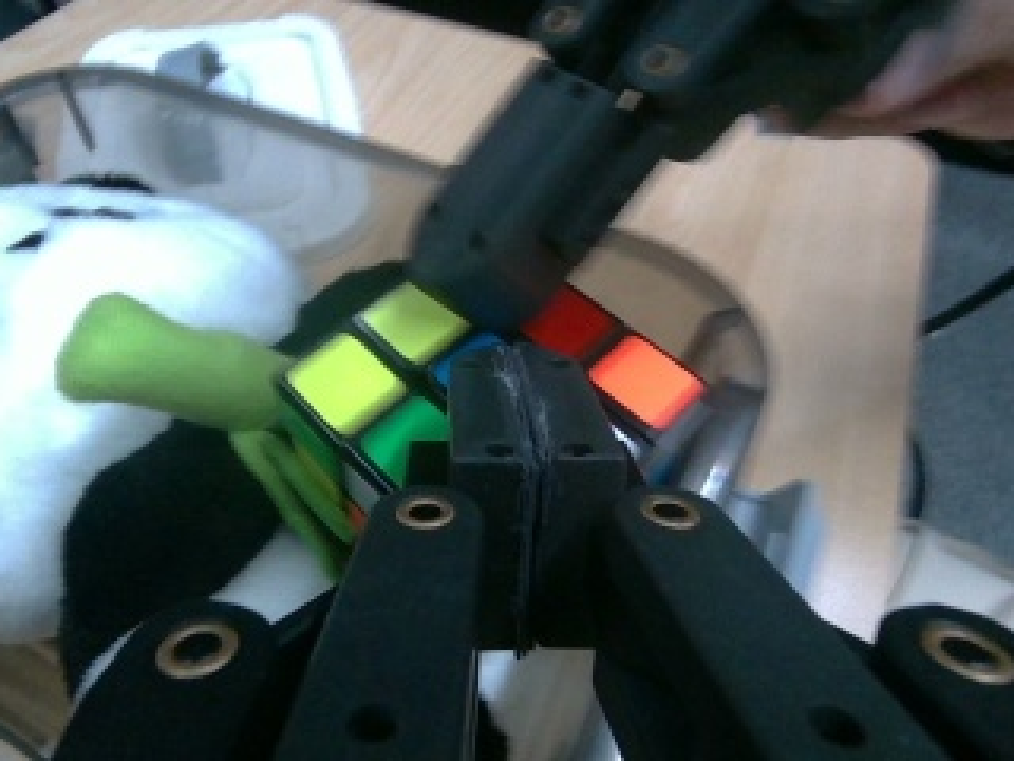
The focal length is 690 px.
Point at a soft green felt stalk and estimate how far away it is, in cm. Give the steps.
Pixel: (150, 363)
Edges: (163, 410), (180, 326)
Size in pixels = √((180 - 163)² + (410 - 326)²) = 86 px
Real size ≈ 1.5 cm
Depth = focal length · real size / size in pixels = 690 · 1.5 / 86 = 12.0 cm
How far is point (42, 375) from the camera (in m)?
0.148
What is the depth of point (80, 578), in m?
0.145
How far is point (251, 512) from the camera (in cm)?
15.2
